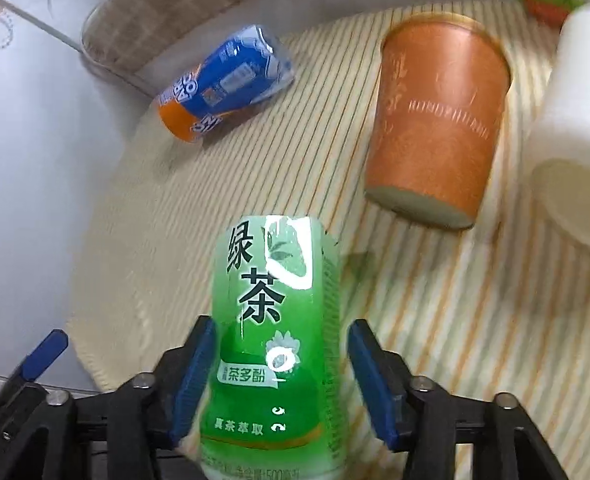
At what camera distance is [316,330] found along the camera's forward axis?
0.093m

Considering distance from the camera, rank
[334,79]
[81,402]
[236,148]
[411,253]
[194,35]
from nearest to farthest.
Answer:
1. [81,402]
2. [411,253]
3. [334,79]
4. [236,148]
5. [194,35]

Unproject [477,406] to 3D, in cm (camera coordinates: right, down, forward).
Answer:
(5.3, 4.7, 6.7)

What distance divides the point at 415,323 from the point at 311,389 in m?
0.058

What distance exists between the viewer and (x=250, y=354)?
0.295 ft

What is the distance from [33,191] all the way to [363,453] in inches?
21.53

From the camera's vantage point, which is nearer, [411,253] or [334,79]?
[411,253]

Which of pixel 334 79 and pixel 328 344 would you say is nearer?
pixel 328 344

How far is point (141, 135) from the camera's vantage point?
0.381m

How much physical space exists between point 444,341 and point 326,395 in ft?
0.188

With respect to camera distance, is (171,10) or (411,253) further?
(171,10)

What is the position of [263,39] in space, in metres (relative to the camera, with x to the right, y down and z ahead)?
(-0.022, -0.153, 0.197)

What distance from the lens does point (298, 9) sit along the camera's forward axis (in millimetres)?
264

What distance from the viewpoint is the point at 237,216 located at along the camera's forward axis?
0.195 meters

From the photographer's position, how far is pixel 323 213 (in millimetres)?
160

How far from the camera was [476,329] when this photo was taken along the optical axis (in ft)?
0.342

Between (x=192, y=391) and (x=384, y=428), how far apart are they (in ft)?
0.177

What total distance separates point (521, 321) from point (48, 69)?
2.116ft

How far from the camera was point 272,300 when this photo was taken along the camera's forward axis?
0.095m

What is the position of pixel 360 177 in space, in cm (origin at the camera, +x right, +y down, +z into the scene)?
(3.4, -3.2, 15.4)

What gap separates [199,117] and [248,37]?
0.271 feet

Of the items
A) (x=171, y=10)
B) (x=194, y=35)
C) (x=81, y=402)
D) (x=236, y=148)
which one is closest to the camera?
(x=81, y=402)

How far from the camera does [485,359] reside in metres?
0.098
